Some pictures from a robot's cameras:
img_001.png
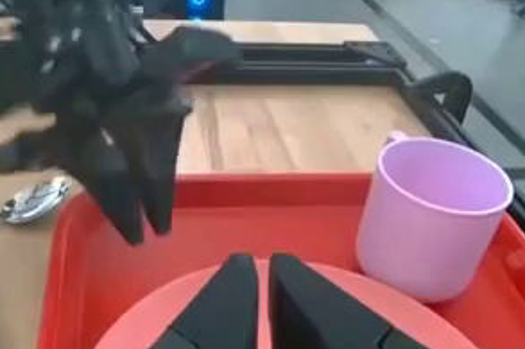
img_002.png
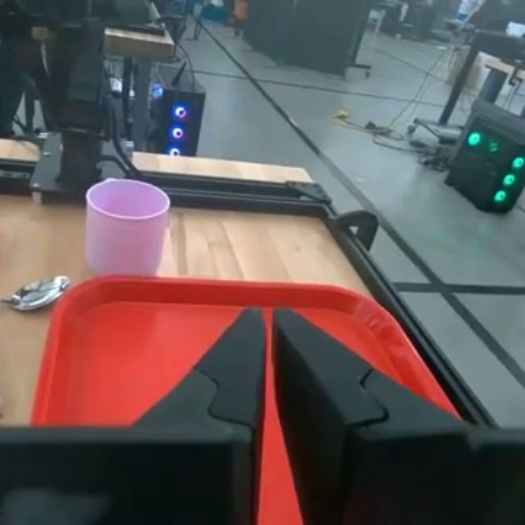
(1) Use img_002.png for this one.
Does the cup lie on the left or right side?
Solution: Left.
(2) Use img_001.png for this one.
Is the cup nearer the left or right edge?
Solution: Right.
